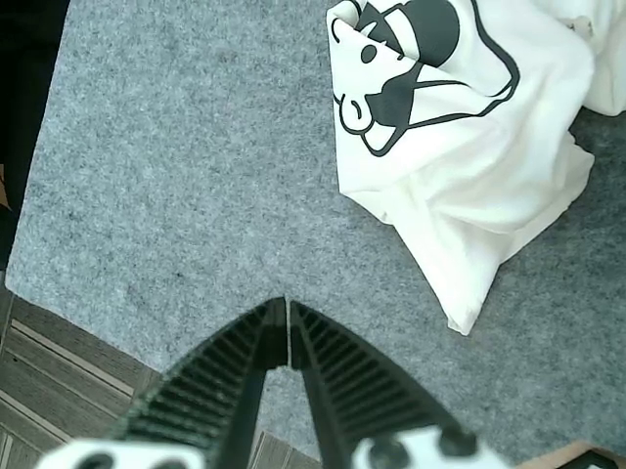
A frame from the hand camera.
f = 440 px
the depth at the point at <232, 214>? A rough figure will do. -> Around 0.31 m
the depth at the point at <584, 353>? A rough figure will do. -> Around 0.24 m
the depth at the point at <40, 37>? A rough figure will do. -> Around 0.61 m
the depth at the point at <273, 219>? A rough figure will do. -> Around 0.30 m
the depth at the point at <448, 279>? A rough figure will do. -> Around 0.24 m
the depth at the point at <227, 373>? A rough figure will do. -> Around 0.10 m
